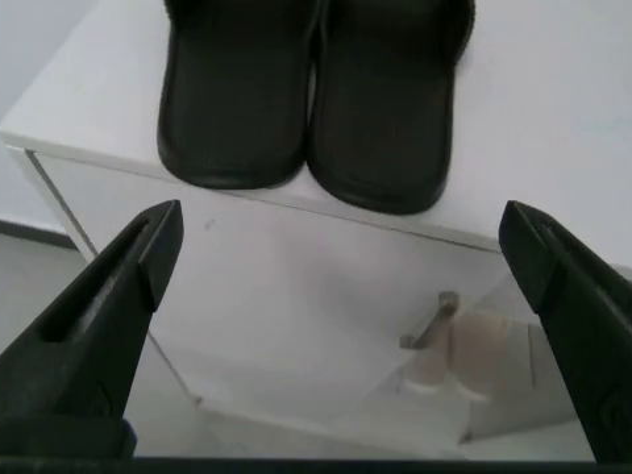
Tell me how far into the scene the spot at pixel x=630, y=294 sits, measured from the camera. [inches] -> about 3.3 inches
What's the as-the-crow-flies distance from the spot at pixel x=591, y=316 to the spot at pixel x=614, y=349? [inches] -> about 0.3 inches
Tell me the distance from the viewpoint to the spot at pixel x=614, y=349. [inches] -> about 3.0 inches
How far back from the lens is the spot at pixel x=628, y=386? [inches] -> about 2.9 inches
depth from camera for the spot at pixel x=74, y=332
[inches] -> about 3.1 inches
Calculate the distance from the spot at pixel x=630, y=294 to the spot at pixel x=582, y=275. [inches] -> about 0.3 inches
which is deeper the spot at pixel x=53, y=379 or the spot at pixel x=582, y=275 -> the spot at pixel x=582, y=275
